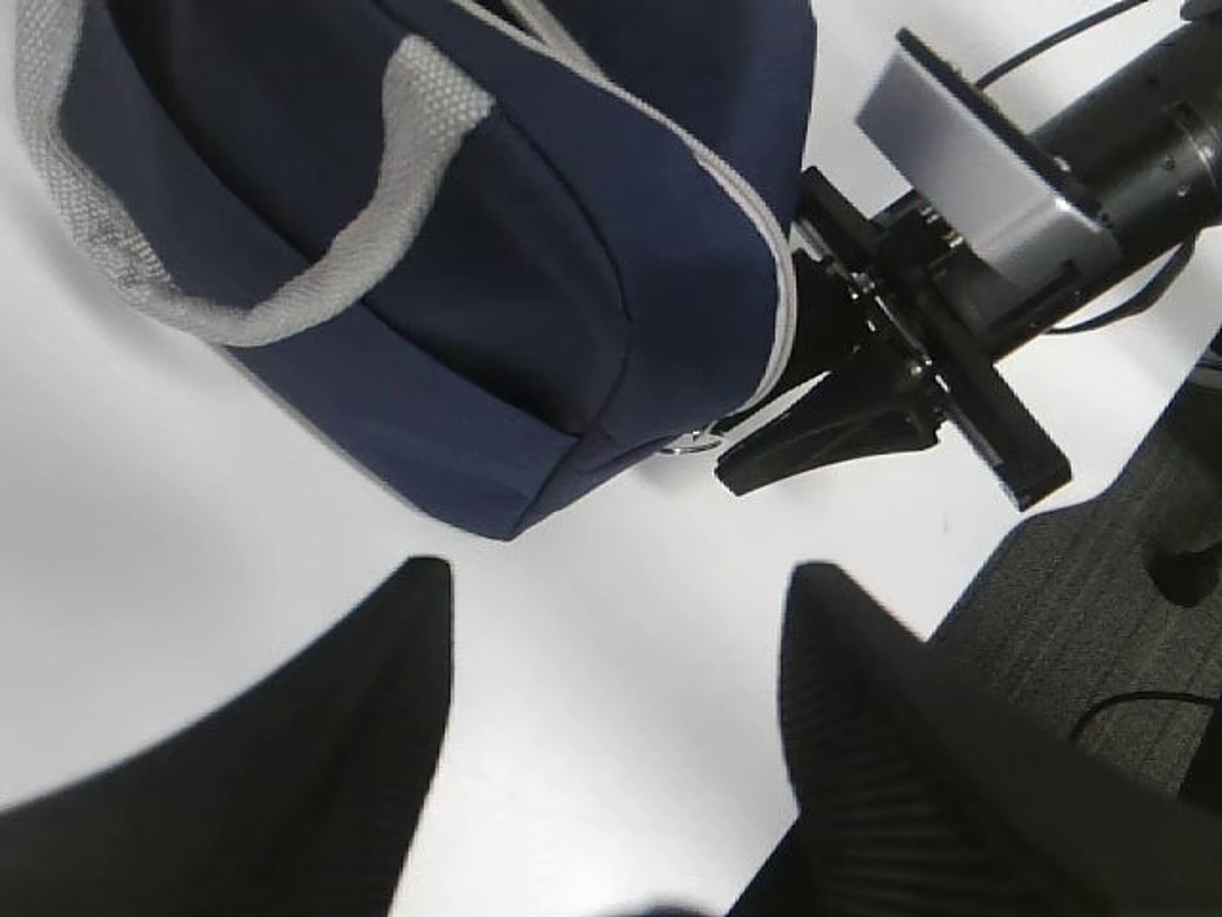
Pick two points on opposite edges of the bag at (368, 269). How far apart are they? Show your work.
Real size ≈ 18.3 cm
Endpoints: (102, 269), (791, 269)
Size in pixels = 791 − 102 = 689 px
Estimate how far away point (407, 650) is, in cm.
9.5
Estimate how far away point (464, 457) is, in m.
0.292
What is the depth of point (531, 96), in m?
0.177
